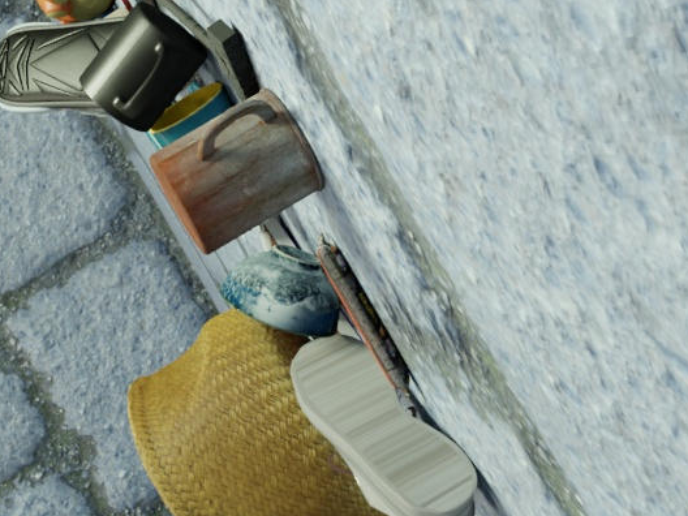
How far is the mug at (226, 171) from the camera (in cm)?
89.1
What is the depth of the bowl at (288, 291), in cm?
110.4
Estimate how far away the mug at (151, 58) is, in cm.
103.9
